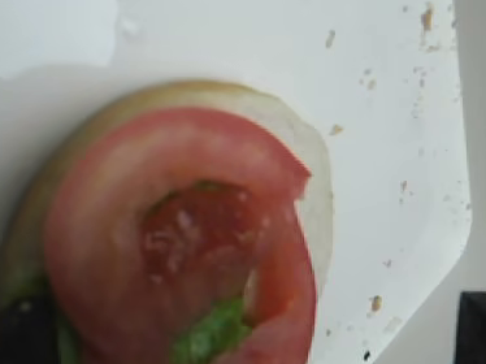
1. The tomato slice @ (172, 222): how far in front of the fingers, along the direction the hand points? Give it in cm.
1.4 cm
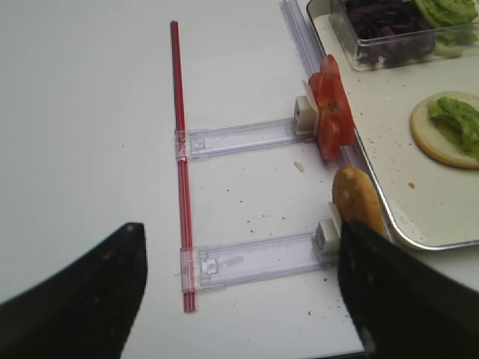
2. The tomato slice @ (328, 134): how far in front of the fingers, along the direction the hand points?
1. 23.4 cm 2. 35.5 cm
1
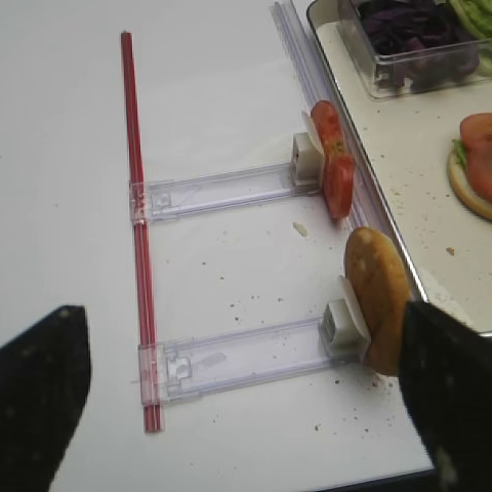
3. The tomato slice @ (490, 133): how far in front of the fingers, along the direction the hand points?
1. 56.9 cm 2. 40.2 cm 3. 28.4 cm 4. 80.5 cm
3
